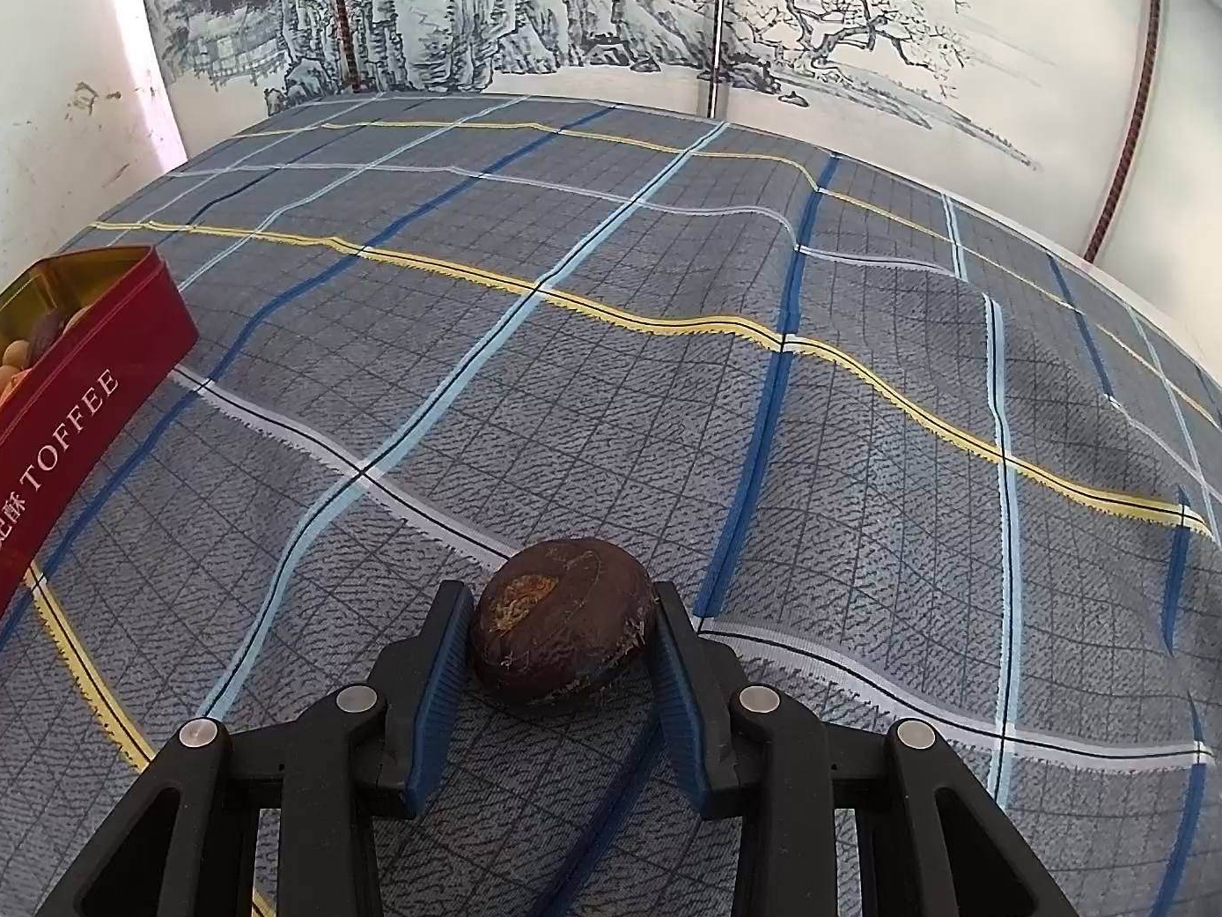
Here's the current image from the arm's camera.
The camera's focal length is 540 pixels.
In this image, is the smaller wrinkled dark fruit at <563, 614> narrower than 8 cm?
yep
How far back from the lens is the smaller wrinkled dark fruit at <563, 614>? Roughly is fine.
Approximately 10 cm.
